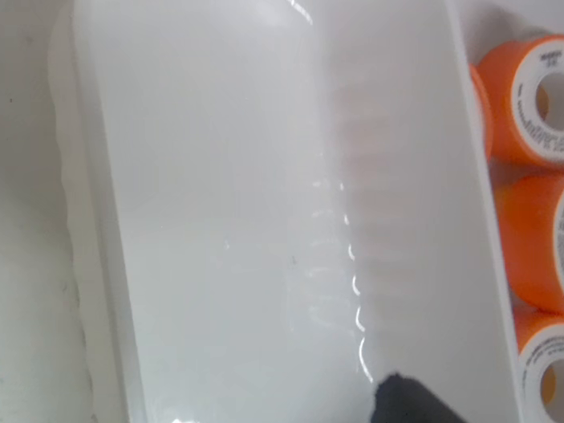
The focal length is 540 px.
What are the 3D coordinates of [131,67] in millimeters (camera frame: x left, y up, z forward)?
(61, 54, 208)

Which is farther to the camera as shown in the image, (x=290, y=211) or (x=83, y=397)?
(x=290, y=211)

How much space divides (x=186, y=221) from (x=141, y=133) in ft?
0.130

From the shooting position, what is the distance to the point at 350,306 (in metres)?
0.290

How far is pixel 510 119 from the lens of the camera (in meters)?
0.327

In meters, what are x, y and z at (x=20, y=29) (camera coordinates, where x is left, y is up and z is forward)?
(0.096, 0.062, 0.178)

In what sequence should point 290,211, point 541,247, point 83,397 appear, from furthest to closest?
point 541,247 → point 290,211 → point 83,397

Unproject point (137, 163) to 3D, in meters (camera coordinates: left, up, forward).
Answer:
(0.058, 0.018, 0.212)

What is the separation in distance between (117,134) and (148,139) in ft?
0.044

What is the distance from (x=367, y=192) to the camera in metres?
0.282

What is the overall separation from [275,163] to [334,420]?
0.114m

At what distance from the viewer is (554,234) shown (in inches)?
13.09

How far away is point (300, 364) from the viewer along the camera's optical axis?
27.1cm

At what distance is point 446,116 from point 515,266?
0.116 metres

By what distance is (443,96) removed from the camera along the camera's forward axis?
0.841ft

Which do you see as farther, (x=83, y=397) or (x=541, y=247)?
(x=541, y=247)

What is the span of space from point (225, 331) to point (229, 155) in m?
0.069

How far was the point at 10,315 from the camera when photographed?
0.603 ft

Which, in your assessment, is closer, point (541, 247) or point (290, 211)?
point (290, 211)

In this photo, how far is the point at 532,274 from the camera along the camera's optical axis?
0.338 metres

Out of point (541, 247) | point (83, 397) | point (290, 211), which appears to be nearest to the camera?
point (83, 397)

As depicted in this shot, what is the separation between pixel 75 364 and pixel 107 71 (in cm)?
10.5

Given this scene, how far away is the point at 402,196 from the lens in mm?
277
